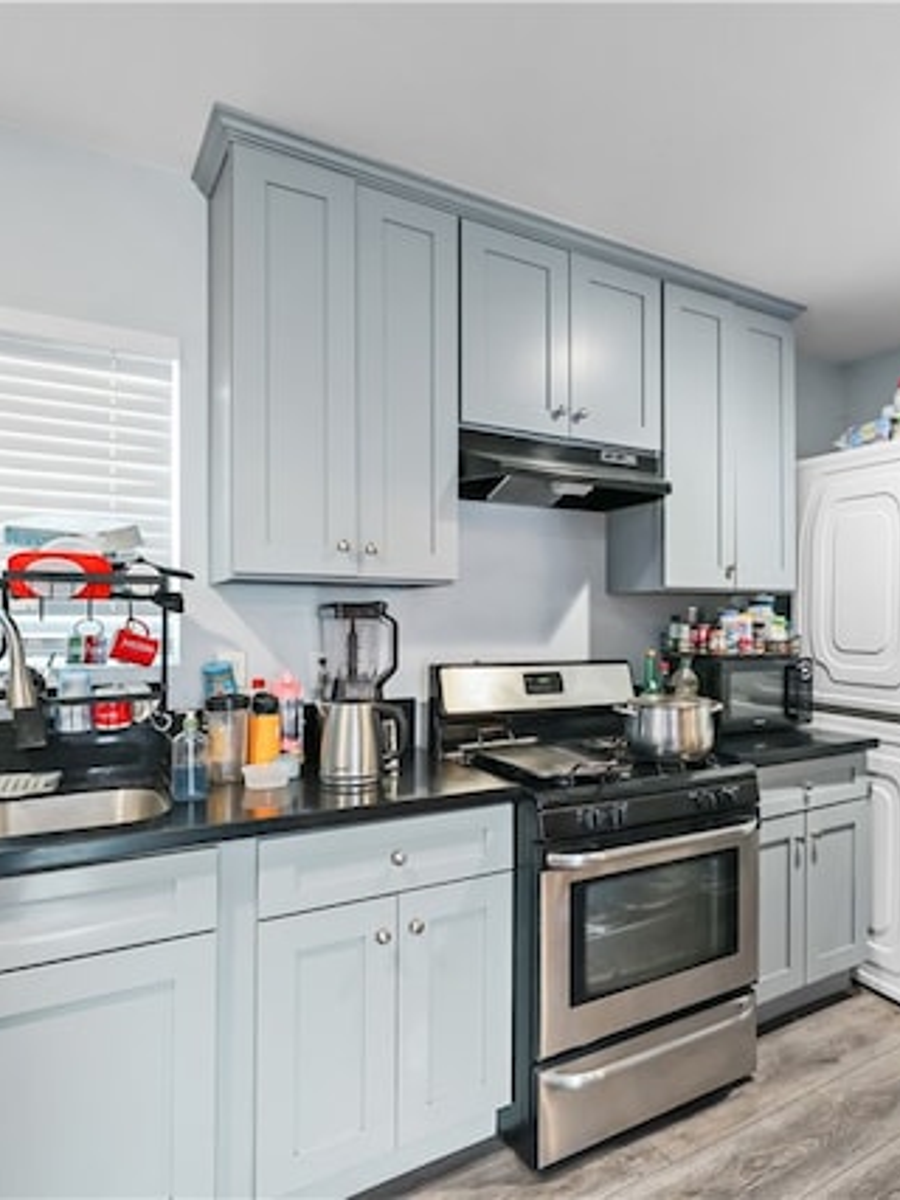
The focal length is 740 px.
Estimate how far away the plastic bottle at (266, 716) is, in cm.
186.7
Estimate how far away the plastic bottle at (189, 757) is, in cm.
168.3
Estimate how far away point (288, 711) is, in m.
2.049
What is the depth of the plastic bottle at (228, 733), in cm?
187.1
